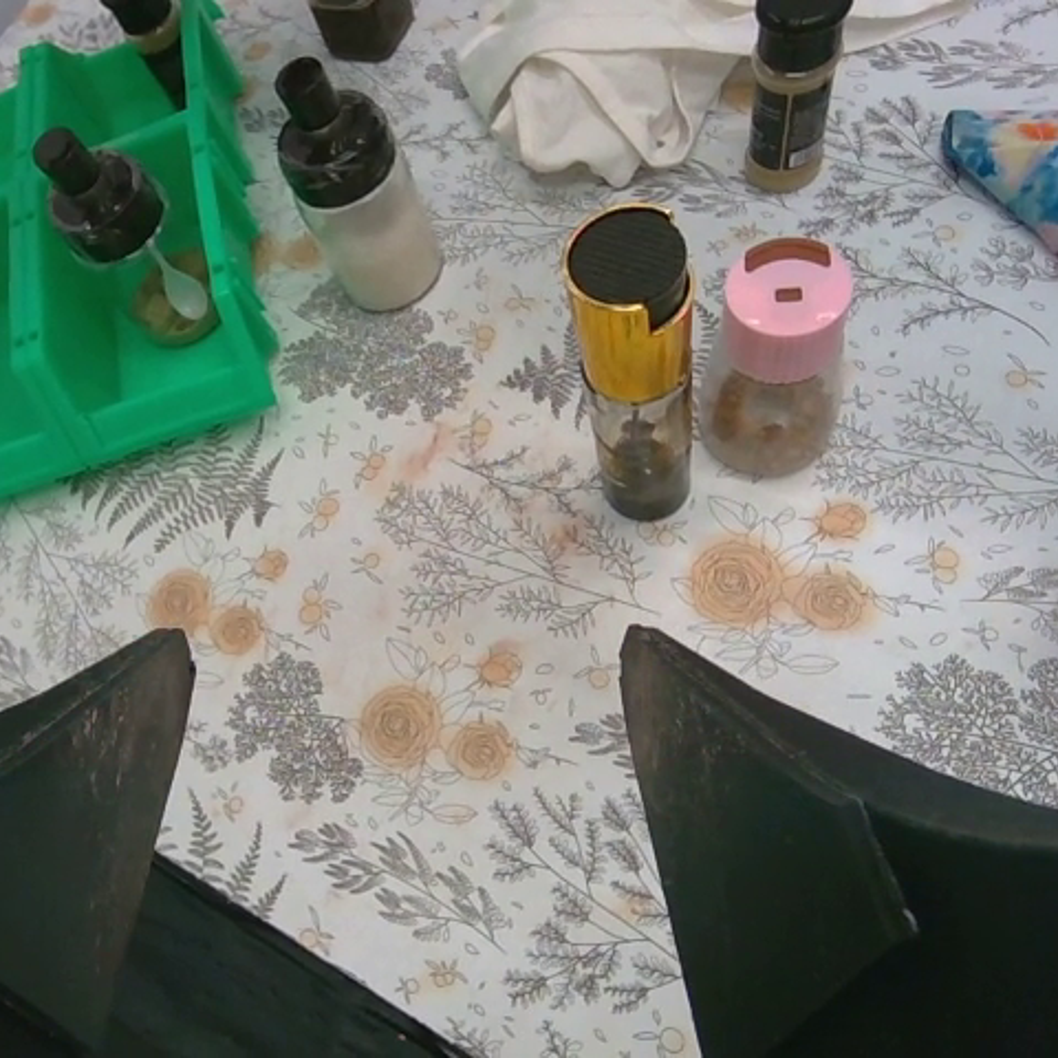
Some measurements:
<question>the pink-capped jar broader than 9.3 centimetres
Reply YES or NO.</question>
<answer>NO</answer>
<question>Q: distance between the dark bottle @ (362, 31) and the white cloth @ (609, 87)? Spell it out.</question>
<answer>twenty centimetres</answer>
